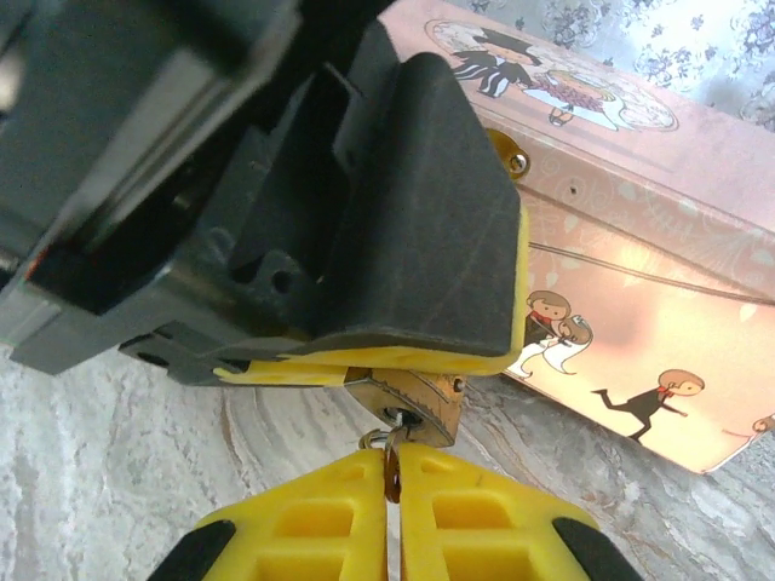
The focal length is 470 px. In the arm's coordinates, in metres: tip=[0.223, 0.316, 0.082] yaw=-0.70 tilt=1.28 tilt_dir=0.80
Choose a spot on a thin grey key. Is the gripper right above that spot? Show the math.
Thin grey key: pixel (388, 450)
Going straight down, the gripper lands at: (394, 469)
Error right in the image ≈ -0.004 m
Error up in the image ≈ 0.000 m
Image right, in the arm's axes = (cos(yaw), sin(yaw)) = (cos(-0.70), sin(-0.70)) = (0.765, -0.644)
Image up, in the arm's axes = (-sin(yaw), cos(yaw)) = (0.644, 0.765)
Move = error right · image right + error up · image up = -0.004 · (0.765, -0.644) + 0.000 · (0.644, 0.765) = (-0.003, 0.003) m
New position = tip + move = (0.223, 0.316) + (-0.003, 0.003) = (0.220, 0.319) m
Length of the move = √((-0.003)² + 0.003²) = 0.004 m
Lined up (within 0.02 m)? 0.004 < 0.02, so yes
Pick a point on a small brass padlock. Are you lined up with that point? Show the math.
Small brass padlock: pixel (409, 400)
Going straight down, the gripper lands at: (394, 469)
Error right in the image ≈ 0.001 m
Error up in the image ≈ 0.008 m
Image right, in the arm's axes = (cos(yaw), sin(yaw)) = (cos(-0.70), sin(-0.70)) = (0.765, -0.644)
Image up, in the arm's axes = (-sin(yaw), cos(yaw)) = (0.644, 0.765)
Move = error right · image right + error up · image up = 0.001 · (0.765, -0.644) + 0.008 · (0.644, 0.765) = (0.006, 0.005) m
New position = tip + move = (0.223, 0.316) + (0.006, 0.005) = (0.229, 0.321) m
Length of the move = √(0.006² + 0.005²) = 0.008 m
Lined up (within 0.02 m)? 0.008 < 0.02, so yes
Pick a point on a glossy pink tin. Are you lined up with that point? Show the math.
Glossy pink tin: pixel (630, 351)
Going straight down, the gripper lands at: (394, 469)
Error right in the image ≈ 0.084 m
Error up in the image ≈ 0.056 m
Image right, in the arm's axes = (cos(yaw), sin(yaw)) = (cos(-0.70), sin(-0.70)) = (0.765, -0.644)
Image up, in the arm's axes = (-sin(yaw), cos(yaw)) = (0.644, 0.765)
Move = error right · image right + error up · image up = 0.084 · (0.765, -0.644) + 0.056 · (0.644, 0.765) = (0.100, -0.011) m
New position = tip + move = (0.223, 0.316) + (0.100, -0.011) = (0.323, 0.305) m
Length of the move = √(0.100² + (-0.011)²) = 0.101 m
Lined up (within 0.02 m)? 0.101 ≥ 0.02, so no
